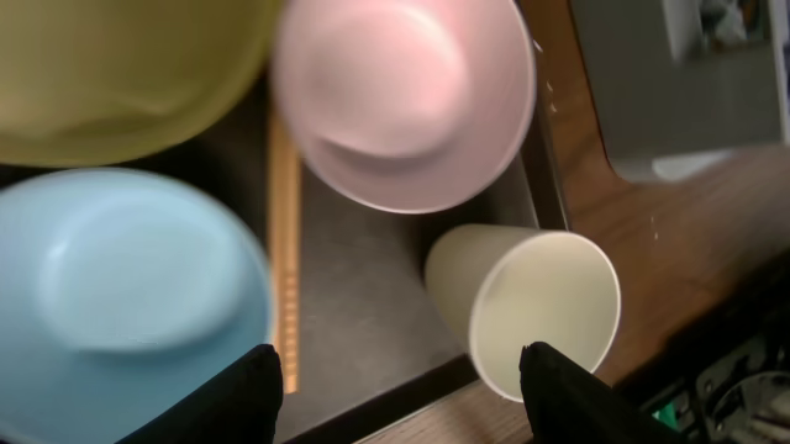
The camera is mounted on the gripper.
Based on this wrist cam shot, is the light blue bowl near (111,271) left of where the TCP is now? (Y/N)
Y
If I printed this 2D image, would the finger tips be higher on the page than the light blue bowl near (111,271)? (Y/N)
N
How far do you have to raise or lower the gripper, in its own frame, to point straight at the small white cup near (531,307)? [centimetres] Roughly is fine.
Down 6 centimetres
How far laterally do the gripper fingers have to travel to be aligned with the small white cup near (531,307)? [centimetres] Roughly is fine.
Right 7 centimetres
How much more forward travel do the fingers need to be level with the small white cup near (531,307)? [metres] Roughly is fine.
Approx. 0.10 metres
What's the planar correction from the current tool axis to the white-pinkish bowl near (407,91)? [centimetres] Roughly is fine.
Right 1 centimetre, then up 4 centimetres
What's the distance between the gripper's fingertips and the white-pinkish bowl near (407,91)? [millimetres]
Approx. 165 millimetres
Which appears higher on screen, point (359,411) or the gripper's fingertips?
The gripper's fingertips
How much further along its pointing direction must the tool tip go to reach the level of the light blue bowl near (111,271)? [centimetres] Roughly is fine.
Approx. 9 centimetres
